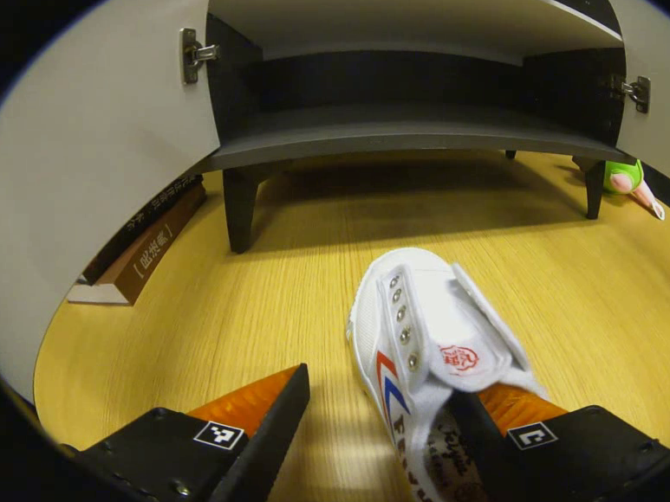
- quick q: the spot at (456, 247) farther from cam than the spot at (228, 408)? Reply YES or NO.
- YES
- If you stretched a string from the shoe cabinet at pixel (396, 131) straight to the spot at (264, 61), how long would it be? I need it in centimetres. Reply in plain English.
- They're about 31.5 cm apart.
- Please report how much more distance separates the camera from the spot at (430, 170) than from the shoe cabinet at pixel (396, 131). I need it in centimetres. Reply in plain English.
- Depth difference is 19.9 cm.
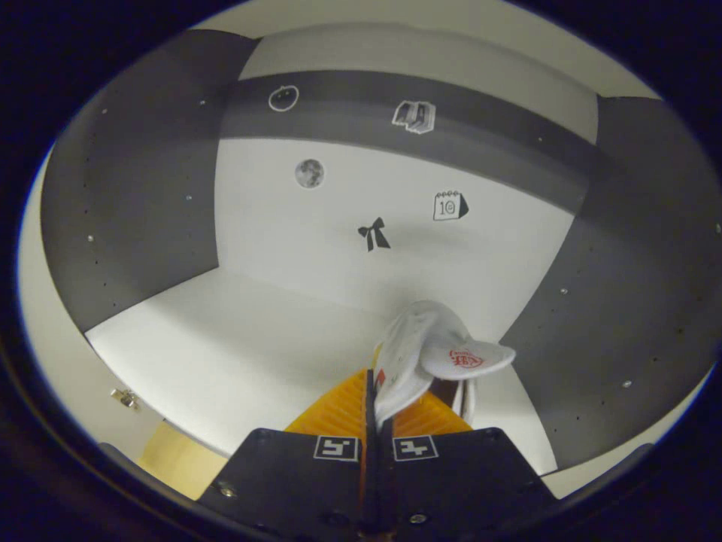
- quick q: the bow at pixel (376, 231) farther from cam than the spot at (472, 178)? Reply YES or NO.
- YES
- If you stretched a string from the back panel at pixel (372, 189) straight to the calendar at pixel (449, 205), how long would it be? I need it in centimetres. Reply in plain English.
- They're about 9.3 cm apart.
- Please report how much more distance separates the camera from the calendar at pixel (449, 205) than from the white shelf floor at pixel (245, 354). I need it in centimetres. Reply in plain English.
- Depth difference is 4.9 cm.
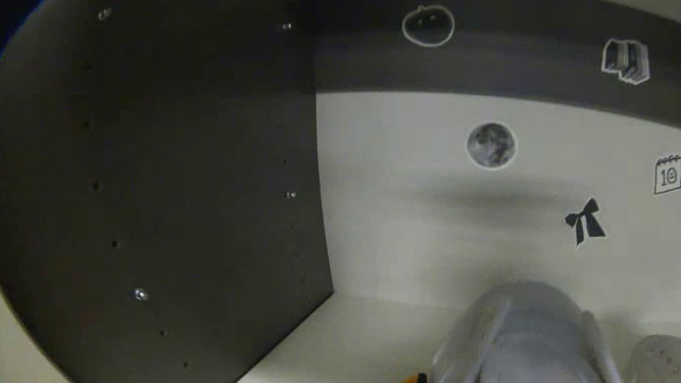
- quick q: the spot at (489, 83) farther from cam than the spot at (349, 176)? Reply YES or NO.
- NO
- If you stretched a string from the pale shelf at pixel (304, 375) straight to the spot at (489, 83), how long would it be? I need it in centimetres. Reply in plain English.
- They're about 30.0 cm apart.
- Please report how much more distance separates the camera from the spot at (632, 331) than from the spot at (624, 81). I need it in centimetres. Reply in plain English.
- Depth difference is 3.8 cm.
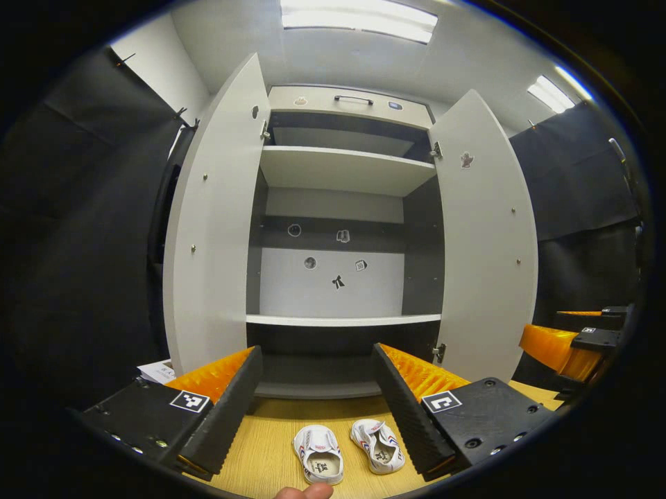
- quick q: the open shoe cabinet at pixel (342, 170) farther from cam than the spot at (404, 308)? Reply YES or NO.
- NO
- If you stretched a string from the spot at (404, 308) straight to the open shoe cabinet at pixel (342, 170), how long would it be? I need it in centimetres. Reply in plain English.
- They're about 52.0 cm apart.
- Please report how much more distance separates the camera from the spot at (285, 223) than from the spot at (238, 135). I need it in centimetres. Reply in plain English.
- Depth difference is 40.9 cm.
